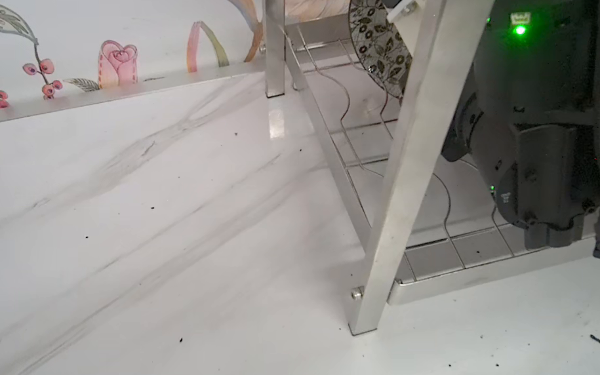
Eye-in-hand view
> i need the depth for the tabletop at (x=251, y=374)
Tell me briefly.
317 mm from the camera.
> Guess how far point (x=533, y=341) is from the lens. Tell me briefly.
Close to 340 mm.
> Need the farther of point (x=570, y=75) and point (x=169, y=343) from the camera. Answer in a sentence.
I think point (x=169, y=343).
> Depth reading at point (x=73, y=284)? Tell me briefly.
Approximately 353 mm.
> At what distance from the camera does point (x=587, y=305) appear? Tell me briefly.
Depth: 358 mm.
> Kindly provide the distance between point (x=73, y=284) and the tabletop at (x=251, y=374). Tell me briefly.
Best guess: 168 mm.
> distance camera point (x=248, y=37)
Tell me briefly.
545 mm.
> Is point (x=542, y=185) nearer than 300 mm to the camera or not?
yes
